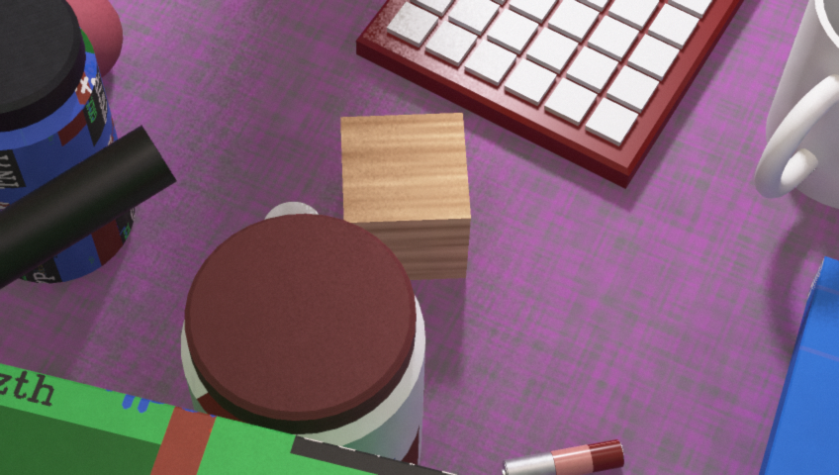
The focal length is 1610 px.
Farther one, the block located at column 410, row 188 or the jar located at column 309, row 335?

block

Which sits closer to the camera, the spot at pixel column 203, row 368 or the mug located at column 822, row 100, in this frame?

spot at pixel column 203, row 368

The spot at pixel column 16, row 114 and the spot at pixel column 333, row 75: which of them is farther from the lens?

spot at pixel column 333, row 75

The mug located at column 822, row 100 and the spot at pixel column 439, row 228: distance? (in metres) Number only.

0.148

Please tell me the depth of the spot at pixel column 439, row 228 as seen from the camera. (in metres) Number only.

0.604

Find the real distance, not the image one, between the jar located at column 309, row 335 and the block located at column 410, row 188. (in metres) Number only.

0.120

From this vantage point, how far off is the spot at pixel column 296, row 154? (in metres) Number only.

0.668

